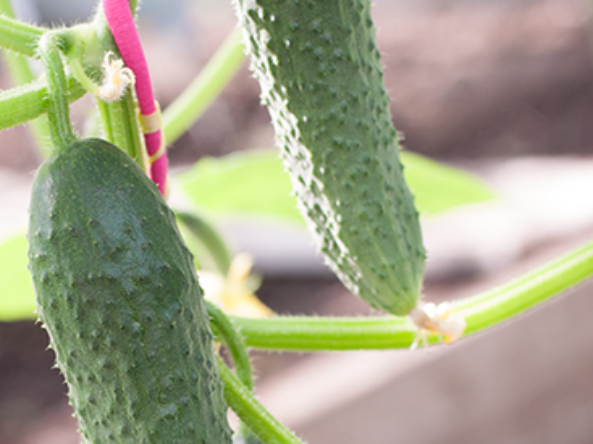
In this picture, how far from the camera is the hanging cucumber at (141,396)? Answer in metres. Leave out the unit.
0.29
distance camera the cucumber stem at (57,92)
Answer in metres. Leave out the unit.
0.29
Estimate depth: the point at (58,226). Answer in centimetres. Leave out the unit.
29
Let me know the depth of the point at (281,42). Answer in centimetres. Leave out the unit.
32
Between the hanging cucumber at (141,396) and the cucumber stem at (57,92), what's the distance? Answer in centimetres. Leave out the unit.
6
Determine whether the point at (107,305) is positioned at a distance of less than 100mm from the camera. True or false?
false
